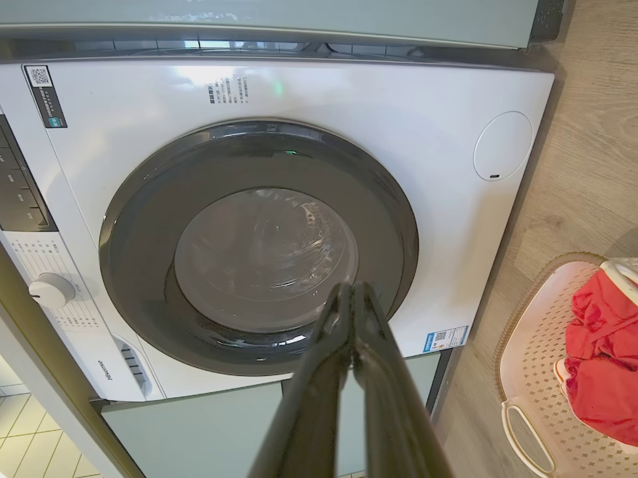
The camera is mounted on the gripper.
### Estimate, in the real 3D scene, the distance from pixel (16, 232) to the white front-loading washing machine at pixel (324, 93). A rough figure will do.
around 467 mm

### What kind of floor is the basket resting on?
A light wood-look floor

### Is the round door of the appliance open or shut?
The round door is shut.

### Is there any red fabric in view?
Yes, there is some red fabric in view.

